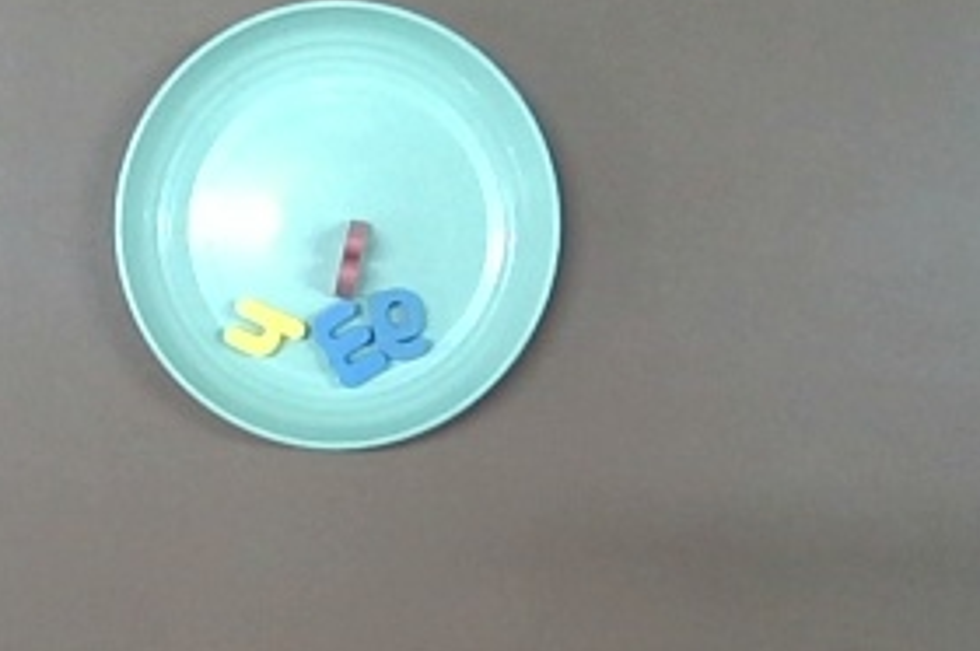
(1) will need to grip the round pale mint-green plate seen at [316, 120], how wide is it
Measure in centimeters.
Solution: Roughly 19.8 centimeters.
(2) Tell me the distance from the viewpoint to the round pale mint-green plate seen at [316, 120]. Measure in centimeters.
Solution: That's 62.3 centimeters.
